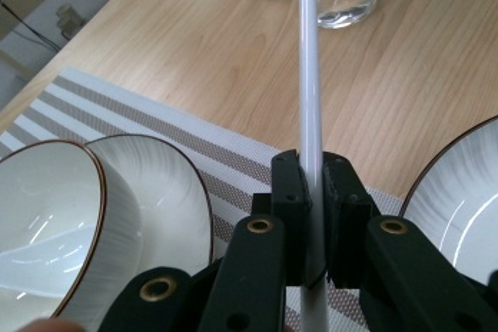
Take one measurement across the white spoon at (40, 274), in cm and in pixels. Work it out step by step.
Physical span ≈ 3.2 cm
Edges: (32, 244), (47, 296)
Span in the image = √((47 − 32)² + (296 − 244)²) = 54 px
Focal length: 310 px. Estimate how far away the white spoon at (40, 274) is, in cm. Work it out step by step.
Depth = focal length × physical span / span in the image = 310 × 3.2 / 54 = 18.4 cm
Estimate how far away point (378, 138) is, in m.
0.202
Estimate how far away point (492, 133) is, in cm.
14.7
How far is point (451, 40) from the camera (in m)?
0.222
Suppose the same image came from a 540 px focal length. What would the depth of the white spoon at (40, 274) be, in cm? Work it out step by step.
Depth = focal length × physical span / span in the image = 540 × 3.2 / 54 = 32.0 cm
